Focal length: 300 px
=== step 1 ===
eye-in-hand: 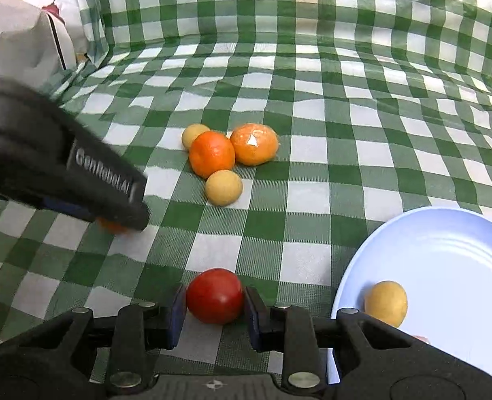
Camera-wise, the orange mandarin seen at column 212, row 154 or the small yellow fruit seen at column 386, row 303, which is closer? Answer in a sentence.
For the orange mandarin seen at column 212, row 154 versus the small yellow fruit seen at column 386, row 303, closer to the camera is the small yellow fruit.
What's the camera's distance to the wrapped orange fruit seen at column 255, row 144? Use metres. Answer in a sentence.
From the lens, the wrapped orange fruit seen at column 255, row 144 is about 0.24 m away.
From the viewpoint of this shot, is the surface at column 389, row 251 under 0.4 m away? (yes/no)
Yes.
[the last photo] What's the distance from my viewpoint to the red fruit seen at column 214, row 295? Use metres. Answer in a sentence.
From the lens, the red fruit seen at column 214, row 295 is about 0.13 m away.
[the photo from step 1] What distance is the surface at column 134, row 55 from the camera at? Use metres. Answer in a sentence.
Relative to the camera, the surface at column 134, row 55 sits at a depth of 0.44 m.
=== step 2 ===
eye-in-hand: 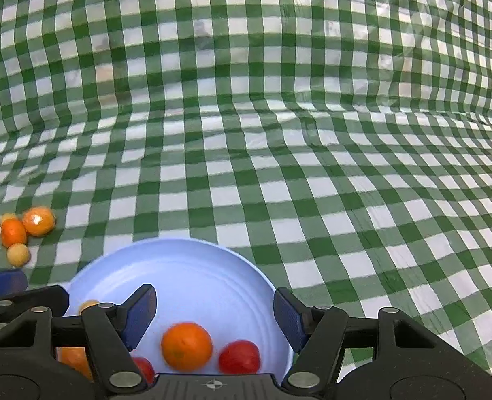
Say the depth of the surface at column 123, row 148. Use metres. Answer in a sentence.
The surface at column 123, row 148 lies at roughly 0.44 m from the camera.
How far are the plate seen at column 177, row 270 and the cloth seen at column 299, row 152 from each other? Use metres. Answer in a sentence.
The straight-line distance between the plate seen at column 177, row 270 and the cloth seen at column 299, row 152 is 0.25 m.
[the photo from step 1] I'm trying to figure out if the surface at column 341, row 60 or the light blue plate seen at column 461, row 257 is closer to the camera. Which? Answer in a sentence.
Looking at the surface at column 341, row 60 and the light blue plate seen at column 461, row 257, the camera sits closer to the light blue plate seen at column 461, row 257.
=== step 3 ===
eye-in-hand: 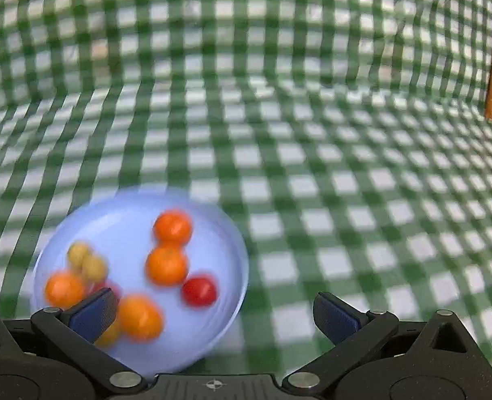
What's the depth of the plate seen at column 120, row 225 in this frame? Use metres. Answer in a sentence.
The distance between the lens and the plate seen at column 120, row 225 is 0.30 m.
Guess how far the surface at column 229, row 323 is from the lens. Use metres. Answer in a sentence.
The camera is separated from the surface at column 229, row 323 by 0.21 m.
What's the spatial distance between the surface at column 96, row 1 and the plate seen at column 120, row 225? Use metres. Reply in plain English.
Straight-line distance, the surface at column 96, row 1 to the plate seen at column 120, row 225: 0.45 m.
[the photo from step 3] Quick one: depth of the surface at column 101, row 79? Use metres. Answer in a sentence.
The camera is separated from the surface at column 101, row 79 by 0.52 m.
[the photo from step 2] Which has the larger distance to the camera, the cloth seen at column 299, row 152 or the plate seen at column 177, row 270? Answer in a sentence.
Depth comparison of the cloth seen at column 299, row 152 and the plate seen at column 177, row 270: the farther is the cloth.
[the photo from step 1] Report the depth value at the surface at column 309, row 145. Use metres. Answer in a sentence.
From where the picture was taken, the surface at column 309, row 145 is about 0.27 m away.
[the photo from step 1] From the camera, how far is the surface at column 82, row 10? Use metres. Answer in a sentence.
The surface at column 82, row 10 is at a depth of 0.36 m.
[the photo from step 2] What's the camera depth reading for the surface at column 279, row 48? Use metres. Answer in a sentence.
Looking through the camera, the surface at column 279, row 48 is about 0.51 m away.
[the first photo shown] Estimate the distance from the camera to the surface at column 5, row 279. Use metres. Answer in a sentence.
The camera depth at the surface at column 5, row 279 is 0.17 m.
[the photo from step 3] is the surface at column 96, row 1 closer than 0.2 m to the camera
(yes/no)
No.
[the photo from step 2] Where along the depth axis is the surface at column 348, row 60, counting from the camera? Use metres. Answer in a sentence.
From where the picture was taken, the surface at column 348, row 60 is about 0.53 m away.
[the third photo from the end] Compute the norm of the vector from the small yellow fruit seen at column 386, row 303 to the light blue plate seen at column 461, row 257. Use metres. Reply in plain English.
Straight-line distance, the small yellow fruit seen at column 386, row 303 to the light blue plate seen at column 461, row 257: 0.09 m.
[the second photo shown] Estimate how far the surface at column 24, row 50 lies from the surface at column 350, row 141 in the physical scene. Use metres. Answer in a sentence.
The distance from the surface at column 350, row 141 to the surface at column 24, row 50 is 0.60 m.
